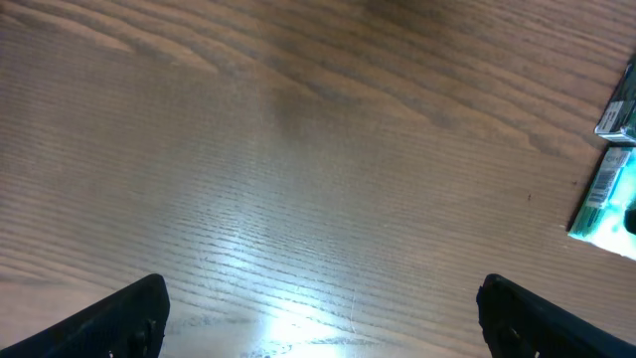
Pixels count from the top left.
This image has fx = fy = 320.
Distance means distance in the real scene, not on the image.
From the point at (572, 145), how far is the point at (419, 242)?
14.1 centimetres

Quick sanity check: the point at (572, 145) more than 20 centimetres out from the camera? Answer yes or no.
Yes

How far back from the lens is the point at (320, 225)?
25.2 centimetres

